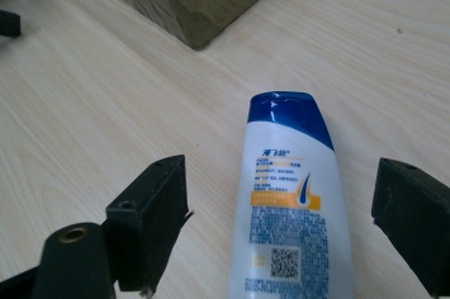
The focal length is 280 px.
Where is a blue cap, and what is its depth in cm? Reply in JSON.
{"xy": [288, 109], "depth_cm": 16.0}
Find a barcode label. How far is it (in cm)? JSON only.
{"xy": [284, 261], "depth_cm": 12.5}
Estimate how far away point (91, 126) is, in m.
0.219
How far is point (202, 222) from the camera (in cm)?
17.4
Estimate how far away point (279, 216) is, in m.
0.134
